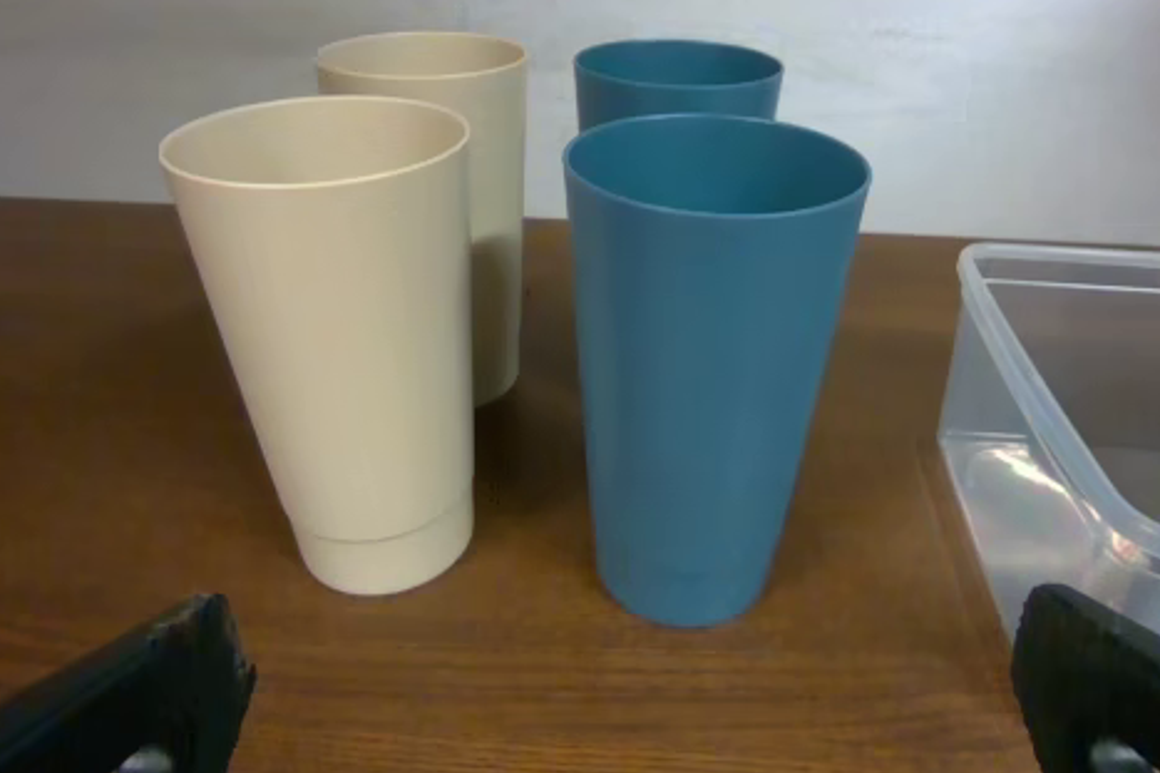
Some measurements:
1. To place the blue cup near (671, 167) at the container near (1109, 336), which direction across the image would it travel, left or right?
Right.
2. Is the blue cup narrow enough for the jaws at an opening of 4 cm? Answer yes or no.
No.
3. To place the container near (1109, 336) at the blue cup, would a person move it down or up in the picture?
Up.
